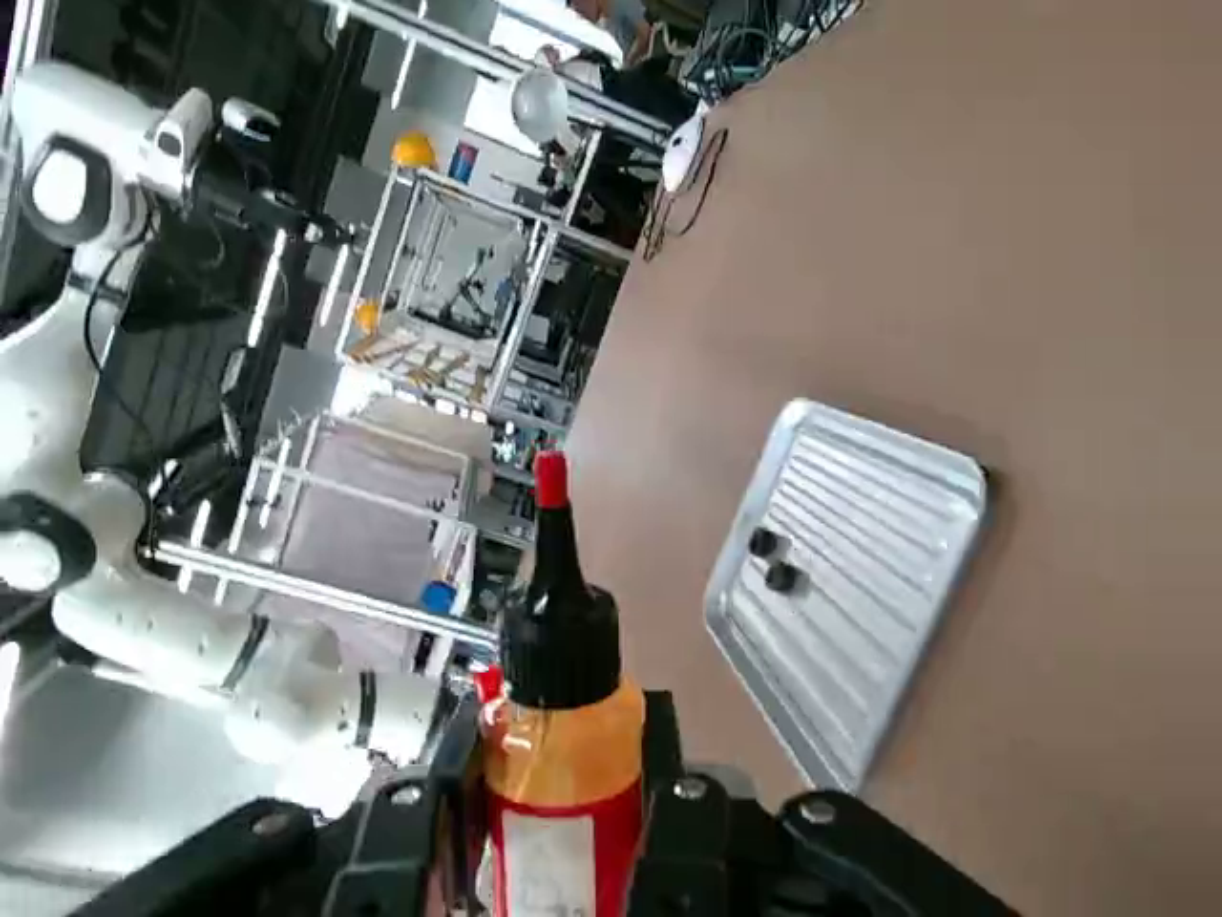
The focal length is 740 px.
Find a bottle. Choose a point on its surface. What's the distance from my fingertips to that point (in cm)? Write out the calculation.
Where the fingertips would meet: at (573, 721), depth ≈ 15.6 cm
Bottle: at (562, 734), depth ≈ 12.3 cm
Ahead = object depth - fingertip depth = 12.3 - 15.6 = -3.3 cm
Right of the fingertips ≈ 0.0 cm
Down from the fingertips ≈ -0.9 cm
Straight-line distance = sqrt(ahead^2 + right^2 + down^2) = sqrt((-3.3)^2 + 0.0^2 + (-0.9)^2) = 3.4 cm
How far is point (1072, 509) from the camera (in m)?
0.316
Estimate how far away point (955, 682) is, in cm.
34.7
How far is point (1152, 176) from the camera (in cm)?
33.3
